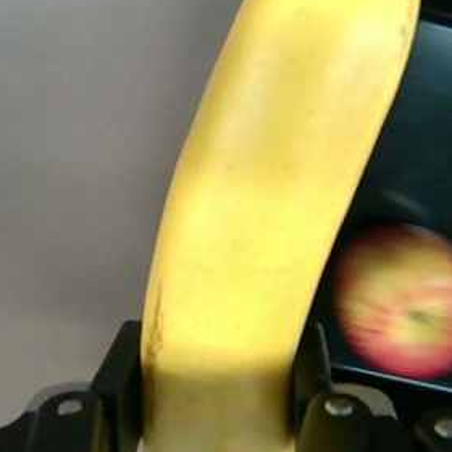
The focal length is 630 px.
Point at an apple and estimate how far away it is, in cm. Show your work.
Position in the image: (412, 301)
Edge pixels: (377, 365), (446, 241)
Size in pixels = sqrt((446 - 377)^2 + (365 - 241)^2) = 142 px
True size ≈ 7.1 cm
Depth = focal length * true size / size in pixels = 630 * 7.1 / 142 = 31.5 cm
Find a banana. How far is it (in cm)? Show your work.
Position in the image: (286, 168)
Edge pixels: (174, 177), (340, 223)
Size in pixels = sqrt((340 - 174)^2 + (223 - 177)^2) = 172 px
True size ≈ 3.6 cm
Depth = focal length * true size / size in pixels = 630 * 3.6 / 172 = 13.2 cm
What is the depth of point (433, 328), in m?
0.307
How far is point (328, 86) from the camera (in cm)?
11.7
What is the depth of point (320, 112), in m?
0.118
